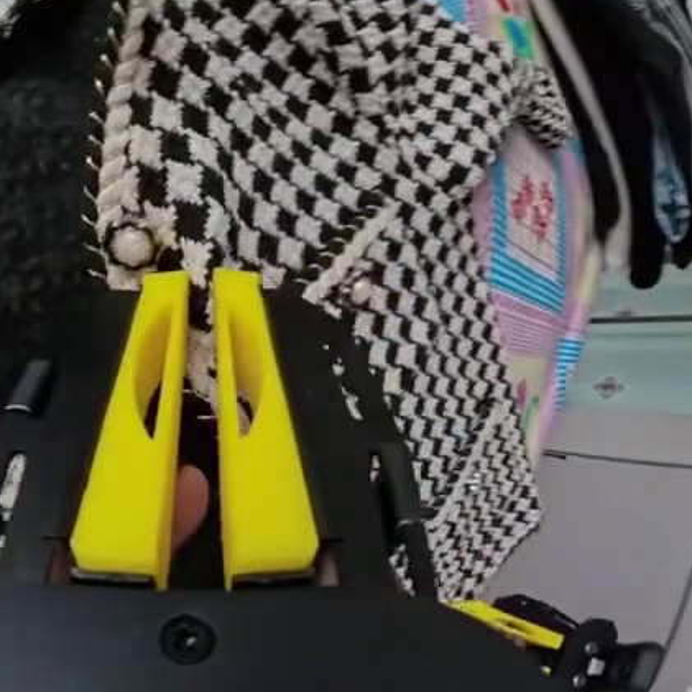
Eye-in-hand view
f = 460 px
Is point (53,548) in excess of 11 centimeters from the lens? Yes or no?

no

Which one is more distant from the lens: point (7,286) or point (378,206)?

point (378,206)

Where along the depth axis is point (576,89), counting from the camera in cm? No need to be exact.

about 58 centimeters

Which sits in front relative to the camera, point (461,659) or point (492,538)?

point (461,659)

